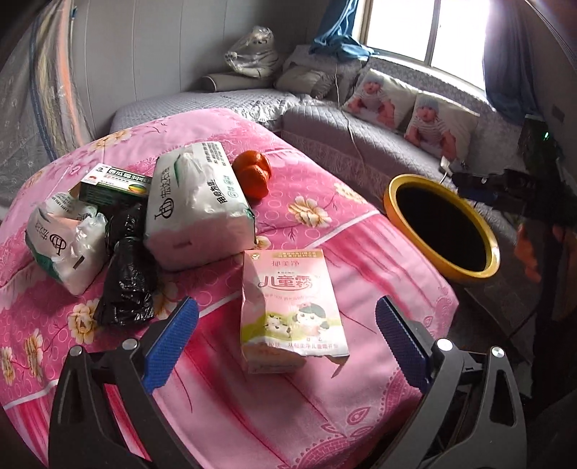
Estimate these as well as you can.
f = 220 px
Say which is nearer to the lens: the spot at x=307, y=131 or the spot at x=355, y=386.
The spot at x=355, y=386.
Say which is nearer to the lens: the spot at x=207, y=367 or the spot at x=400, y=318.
The spot at x=400, y=318.
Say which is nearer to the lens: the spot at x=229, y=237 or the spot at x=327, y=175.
The spot at x=229, y=237.
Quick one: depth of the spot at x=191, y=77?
54.2 in.
